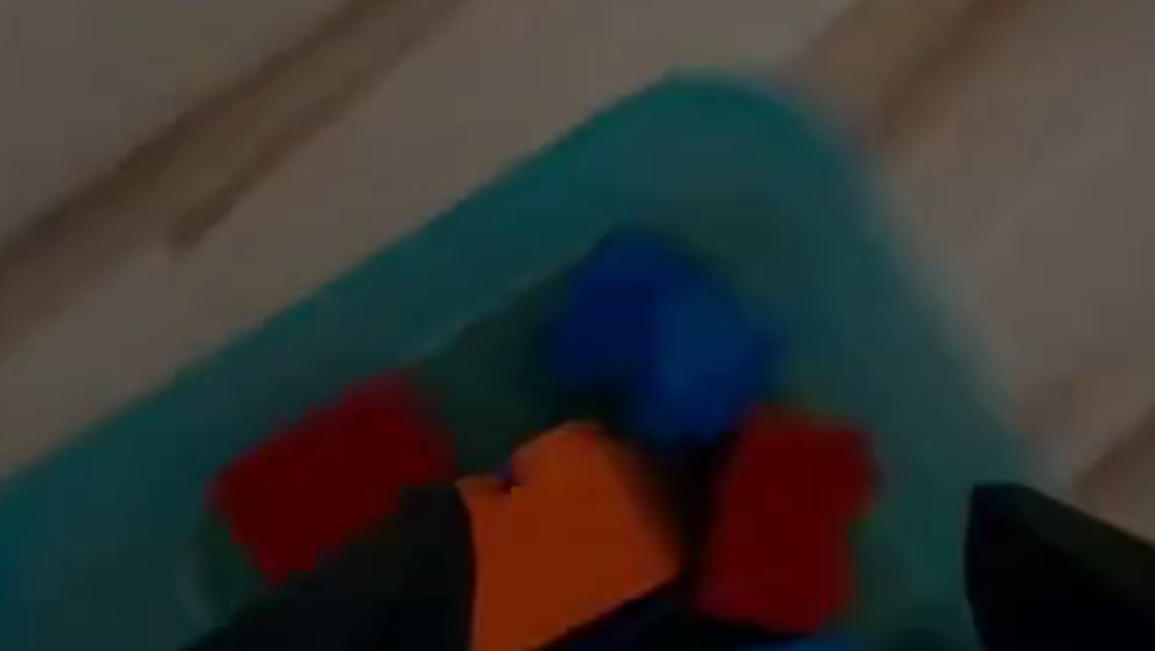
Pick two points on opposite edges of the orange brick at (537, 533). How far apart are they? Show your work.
True span ≈ 2.1 cm
Opposite edges: (511, 482), (583, 622)
Span in pixels = √((583 - 511)² + (622 - 482)²) = 157 px
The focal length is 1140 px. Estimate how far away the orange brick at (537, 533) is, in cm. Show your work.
Distance = focal length · true span / span in pixels = 1140 · 2.1 / 157 = 15.2 cm
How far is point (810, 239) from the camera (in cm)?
19.2
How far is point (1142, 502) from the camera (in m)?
0.209
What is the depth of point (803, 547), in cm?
16.9
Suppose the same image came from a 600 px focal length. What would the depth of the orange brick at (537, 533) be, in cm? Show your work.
Distance = focal length · true span / span in pixels = 600 · 2.1 / 157 = 8.0 cm
